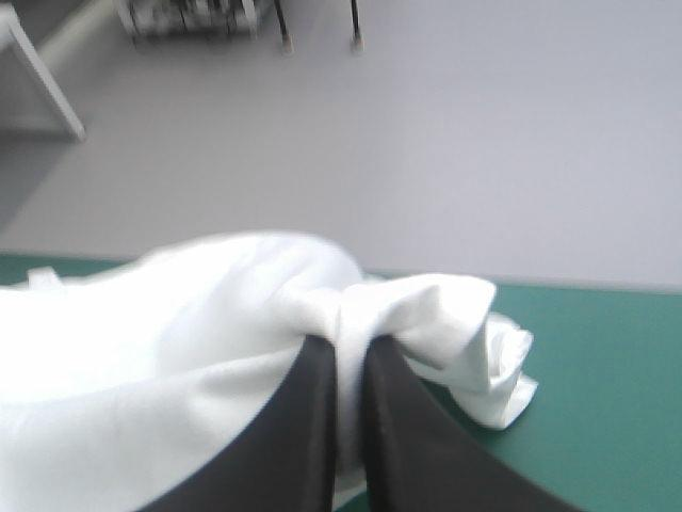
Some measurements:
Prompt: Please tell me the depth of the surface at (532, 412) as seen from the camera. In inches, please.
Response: Looks like 19.4 inches.

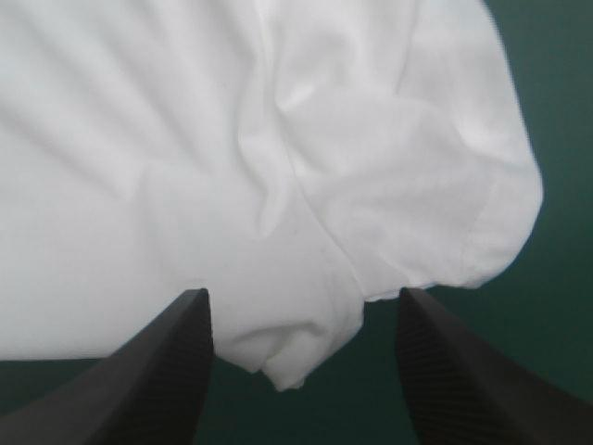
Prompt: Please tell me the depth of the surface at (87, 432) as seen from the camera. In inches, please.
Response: Looks like 2.4 inches.

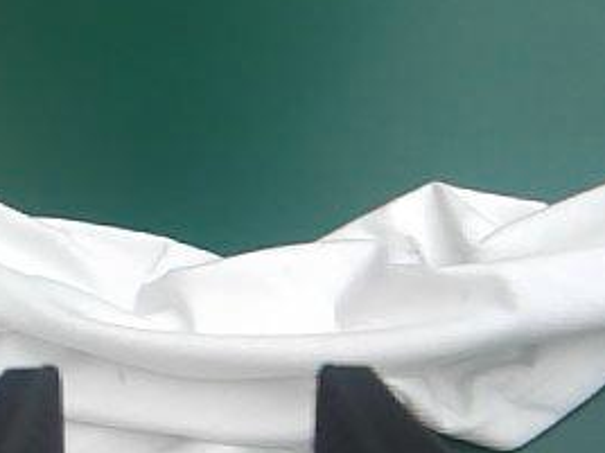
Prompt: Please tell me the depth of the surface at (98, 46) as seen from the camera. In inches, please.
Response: Looks like 23.9 inches.

